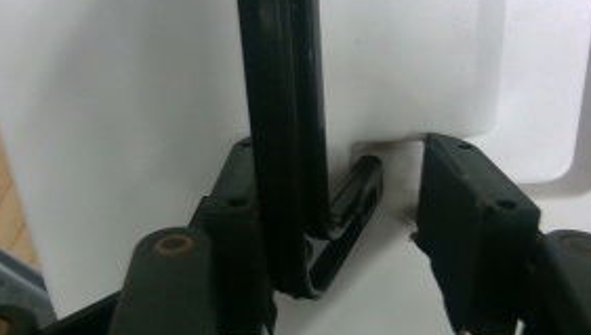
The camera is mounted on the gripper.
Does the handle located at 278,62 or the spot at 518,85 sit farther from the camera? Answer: the spot at 518,85
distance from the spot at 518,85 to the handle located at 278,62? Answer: 71 mm
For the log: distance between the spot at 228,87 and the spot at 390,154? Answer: 42 mm
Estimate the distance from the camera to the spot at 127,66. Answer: 105 mm
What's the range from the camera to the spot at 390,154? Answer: 110 mm
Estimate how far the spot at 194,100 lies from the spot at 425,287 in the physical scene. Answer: 78 mm
